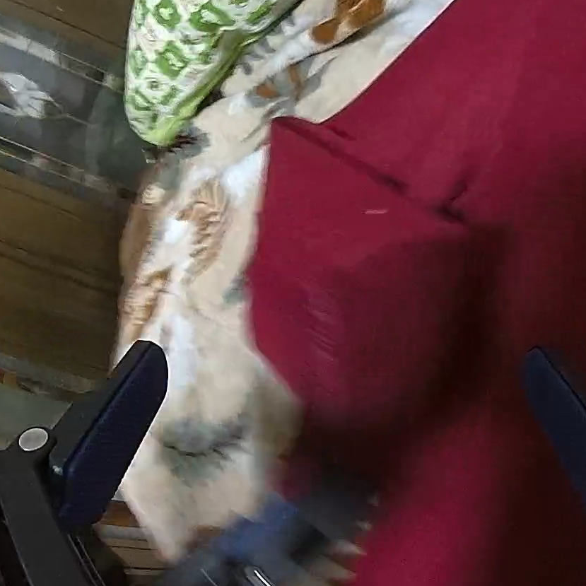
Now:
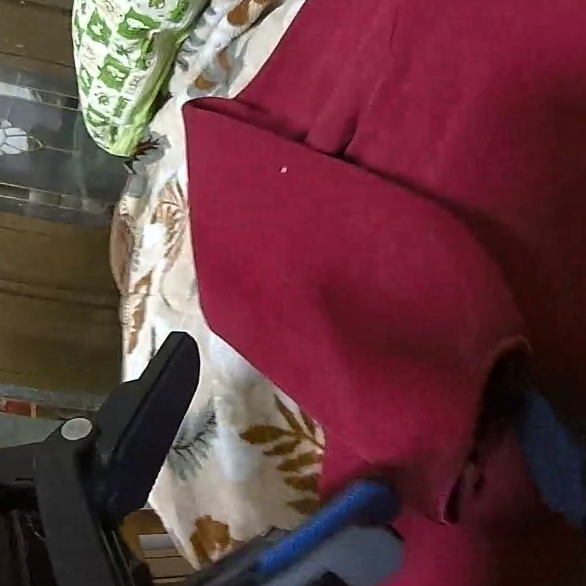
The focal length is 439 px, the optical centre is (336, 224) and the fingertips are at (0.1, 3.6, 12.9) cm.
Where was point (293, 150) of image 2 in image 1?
[384, 193]
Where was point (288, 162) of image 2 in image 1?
[377, 204]
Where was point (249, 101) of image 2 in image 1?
[339, 130]
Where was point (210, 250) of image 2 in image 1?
[270, 268]
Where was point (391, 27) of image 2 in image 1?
[500, 92]
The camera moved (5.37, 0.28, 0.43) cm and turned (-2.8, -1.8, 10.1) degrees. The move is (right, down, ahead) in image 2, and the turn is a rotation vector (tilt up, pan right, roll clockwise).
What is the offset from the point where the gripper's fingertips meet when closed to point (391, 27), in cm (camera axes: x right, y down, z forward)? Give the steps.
Same point in image 1: (500, 92)
Lens distortion: too large to triangulate
Depth ≈ 18.0 cm
Right of the camera ≈ 2.4 cm
Down from the camera ≈ -8.8 cm
Offset = (right, down, depth) - fingertips = (2.4, -8.8, 18.0) - (0.1, 3.6, 12.9) = (2.3, -12.4, 5.1) cm
Between the fingers? no
